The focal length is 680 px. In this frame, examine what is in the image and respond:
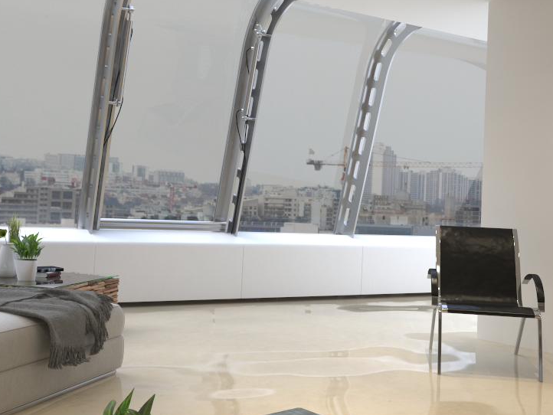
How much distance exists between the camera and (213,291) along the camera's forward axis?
7.09 m

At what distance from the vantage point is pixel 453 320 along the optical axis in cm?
667

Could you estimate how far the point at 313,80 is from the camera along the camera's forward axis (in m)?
7.61

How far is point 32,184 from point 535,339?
4.75 meters

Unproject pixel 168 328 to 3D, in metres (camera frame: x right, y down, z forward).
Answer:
(-0.89, 1.00, 5.71)

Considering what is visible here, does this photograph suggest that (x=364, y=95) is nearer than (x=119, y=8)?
No

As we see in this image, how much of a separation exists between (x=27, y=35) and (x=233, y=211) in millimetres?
2793

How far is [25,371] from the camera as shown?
3.37 meters

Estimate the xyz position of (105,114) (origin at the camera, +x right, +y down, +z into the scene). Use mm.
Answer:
(-1597, -871, 6394)

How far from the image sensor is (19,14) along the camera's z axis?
6.11m

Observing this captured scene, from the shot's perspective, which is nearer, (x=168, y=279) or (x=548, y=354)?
(x=548, y=354)

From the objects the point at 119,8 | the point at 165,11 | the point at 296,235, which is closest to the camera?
the point at 119,8

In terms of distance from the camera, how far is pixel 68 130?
6.62m

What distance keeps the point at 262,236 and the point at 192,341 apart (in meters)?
2.54

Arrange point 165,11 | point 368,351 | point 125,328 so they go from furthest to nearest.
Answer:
1. point 165,11
2. point 125,328
3. point 368,351

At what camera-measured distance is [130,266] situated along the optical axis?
6684mm

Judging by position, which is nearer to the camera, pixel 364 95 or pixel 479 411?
pixel 479 411

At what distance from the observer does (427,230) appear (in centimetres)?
905

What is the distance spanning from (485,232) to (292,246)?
8.92 ft

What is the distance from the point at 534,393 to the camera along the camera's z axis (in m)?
4.05

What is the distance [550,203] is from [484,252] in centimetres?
70

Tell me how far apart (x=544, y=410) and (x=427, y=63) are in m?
5.33

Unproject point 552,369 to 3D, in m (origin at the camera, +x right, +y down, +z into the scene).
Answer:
(1.92, 1.13, 4.69)
